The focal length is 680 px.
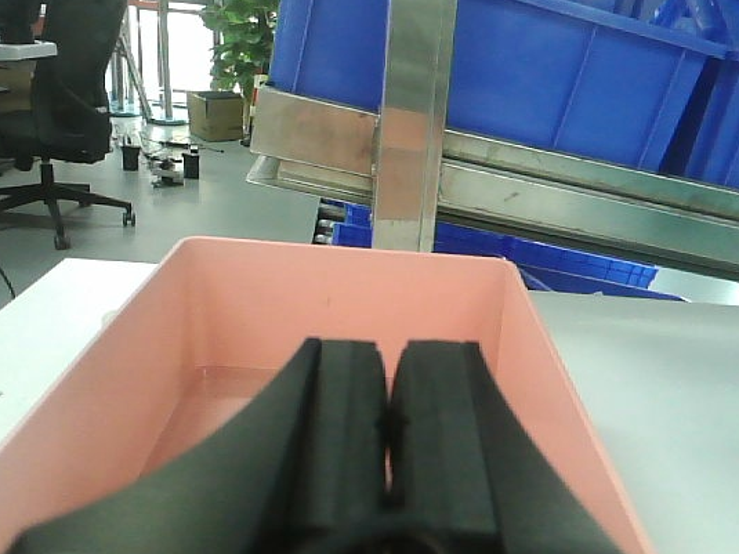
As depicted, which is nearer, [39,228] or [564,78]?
[564,78]

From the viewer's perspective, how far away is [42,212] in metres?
2.759

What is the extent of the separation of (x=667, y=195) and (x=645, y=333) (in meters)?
0.189

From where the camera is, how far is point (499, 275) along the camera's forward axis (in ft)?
1.569

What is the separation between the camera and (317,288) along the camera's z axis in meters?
0.481

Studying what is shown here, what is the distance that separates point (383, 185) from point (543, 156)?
0.182m

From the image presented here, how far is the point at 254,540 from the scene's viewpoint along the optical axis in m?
0.063

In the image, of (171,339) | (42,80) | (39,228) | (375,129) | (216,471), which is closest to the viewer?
(216,471)

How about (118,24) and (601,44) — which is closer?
(601,44)

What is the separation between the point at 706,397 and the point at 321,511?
1.751 ft

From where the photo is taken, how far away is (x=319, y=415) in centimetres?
9.5

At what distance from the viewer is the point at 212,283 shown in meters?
0.480

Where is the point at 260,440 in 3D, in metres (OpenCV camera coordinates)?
(-0.013, 0.020, 0.083)

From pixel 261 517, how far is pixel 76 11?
237.1 cm

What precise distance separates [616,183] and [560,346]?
23.7 cm

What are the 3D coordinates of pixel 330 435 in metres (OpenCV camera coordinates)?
(-0.005, 0.021, 0.090)

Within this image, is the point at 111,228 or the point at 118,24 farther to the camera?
the point at 111,228

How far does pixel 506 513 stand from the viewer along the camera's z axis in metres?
0.072

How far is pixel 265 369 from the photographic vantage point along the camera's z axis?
50.4cm

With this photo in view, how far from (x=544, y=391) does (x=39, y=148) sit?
7.317 feet

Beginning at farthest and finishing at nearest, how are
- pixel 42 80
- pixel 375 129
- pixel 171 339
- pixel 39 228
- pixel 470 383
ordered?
pixel 39 228 > pixel 42 80 > pixel 375 129 > pixel 171 339 > pixel 470 383

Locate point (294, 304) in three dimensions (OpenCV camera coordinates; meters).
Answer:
(-0.053, 0.020, 0.486)

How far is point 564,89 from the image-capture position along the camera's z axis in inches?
28.10
